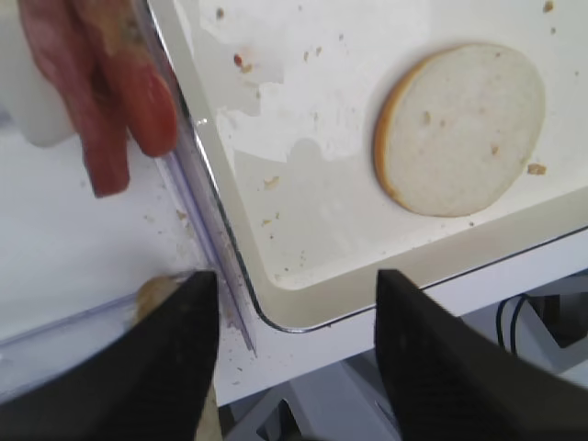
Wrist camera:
[request] How long is a straight line from the fingertips to the tray @ [313, 220]? Use a full sentence.
[reply] Distance from the claw tips to the tray @ [313, 220] is estimated at 12.9 cm.
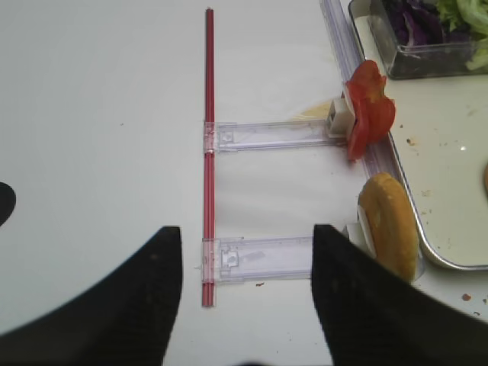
[request] How long is a straight line from the fingertips to the red strip @ [209, 169]? Use a full sentence.
[reply] Distance from the claw tips to the red strip @ [209, 169] is estimated at 26.8 cm.
